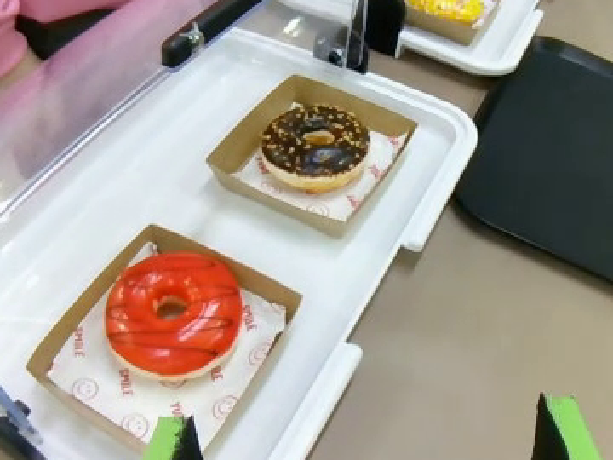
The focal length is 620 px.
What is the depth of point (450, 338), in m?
0.450
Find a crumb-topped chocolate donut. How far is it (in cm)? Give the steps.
Pixel: (317, 142)
Edges: (261, 148), (366, 148)
Apparent size = 366 - 261 = 105 px
Physical size ≈ 9.1 cm
Distance from the camera = focal length · physical size / apparent size = 620 · 9.1 / 105 = 53.7 cm
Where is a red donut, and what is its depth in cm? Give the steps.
Pixel: (176, 302)
Edges: (106, 316), (240, 316)
Apparent size = 240 - 106 = 134 px
Physical size ≈ 9.2 cm
Distance from the camera = focal length · physical size / apparent size = 620 · 9.2 / 134 = 42.6 cm
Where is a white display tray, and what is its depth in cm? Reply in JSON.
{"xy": [142, 174], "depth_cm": 52.4}
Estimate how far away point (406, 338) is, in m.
0.448
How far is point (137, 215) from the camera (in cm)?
49.4
